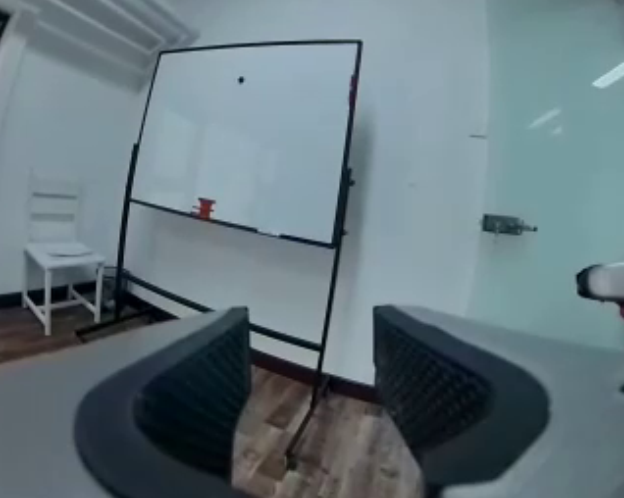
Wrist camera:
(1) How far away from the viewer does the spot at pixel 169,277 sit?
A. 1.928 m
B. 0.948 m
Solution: A.
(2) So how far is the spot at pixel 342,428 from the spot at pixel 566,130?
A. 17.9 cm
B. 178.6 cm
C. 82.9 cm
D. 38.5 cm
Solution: B.
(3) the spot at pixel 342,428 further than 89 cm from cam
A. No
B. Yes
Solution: B.
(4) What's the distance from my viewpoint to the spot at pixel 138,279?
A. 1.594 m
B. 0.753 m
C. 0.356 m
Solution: A.
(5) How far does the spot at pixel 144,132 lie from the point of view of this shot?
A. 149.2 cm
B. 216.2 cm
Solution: A.
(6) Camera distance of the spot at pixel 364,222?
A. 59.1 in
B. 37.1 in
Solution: A.
